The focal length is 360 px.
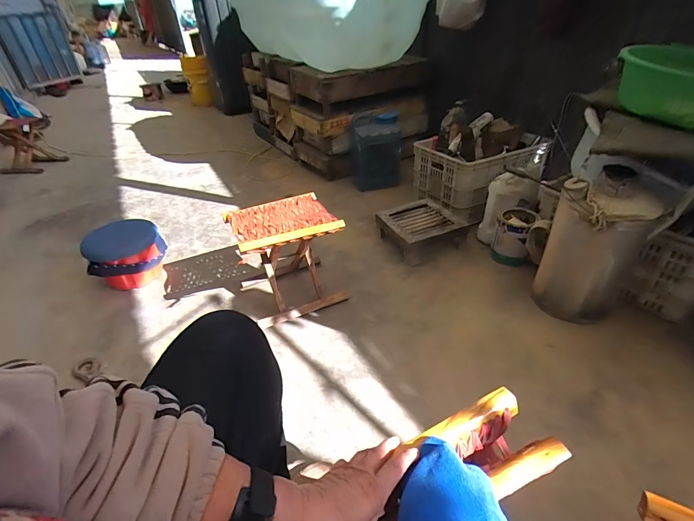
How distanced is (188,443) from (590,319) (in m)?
1.121

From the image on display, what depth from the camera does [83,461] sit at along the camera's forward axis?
0.264 metres

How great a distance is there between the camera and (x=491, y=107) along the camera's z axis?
65.76 inches

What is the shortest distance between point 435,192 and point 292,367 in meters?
0.966

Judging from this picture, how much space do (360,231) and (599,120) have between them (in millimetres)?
864

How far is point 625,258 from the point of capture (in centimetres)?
92.3

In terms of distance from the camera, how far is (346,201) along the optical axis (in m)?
1.702

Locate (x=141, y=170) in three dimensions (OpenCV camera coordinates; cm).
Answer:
(-125.3, -55.1, 219.8)

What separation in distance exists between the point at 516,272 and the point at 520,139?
27.13 inches

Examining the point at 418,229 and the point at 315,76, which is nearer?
the point at 418,229

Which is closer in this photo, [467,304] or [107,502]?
[107,502]

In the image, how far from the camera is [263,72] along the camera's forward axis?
7.668 feet

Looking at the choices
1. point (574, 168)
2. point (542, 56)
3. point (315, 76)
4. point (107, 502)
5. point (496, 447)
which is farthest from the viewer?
point (315, 76)

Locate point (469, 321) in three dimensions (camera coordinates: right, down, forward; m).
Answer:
(0.367, 0.182, 1.074)

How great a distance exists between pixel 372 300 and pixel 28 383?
0.993m

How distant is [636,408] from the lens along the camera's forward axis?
803mm

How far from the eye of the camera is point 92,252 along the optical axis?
3.874 feet

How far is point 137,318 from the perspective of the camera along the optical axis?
1.171 meters

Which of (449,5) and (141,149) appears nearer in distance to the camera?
(449,5)

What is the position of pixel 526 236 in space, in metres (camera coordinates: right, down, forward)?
(0.590, -0.078, 1.182)

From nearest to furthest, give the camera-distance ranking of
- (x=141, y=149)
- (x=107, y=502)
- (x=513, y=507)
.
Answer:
(x=107, y=502)
(x=513, y=507)
(x=141, y=149)

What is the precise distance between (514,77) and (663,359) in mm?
1228

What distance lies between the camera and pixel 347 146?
1841 millimetres
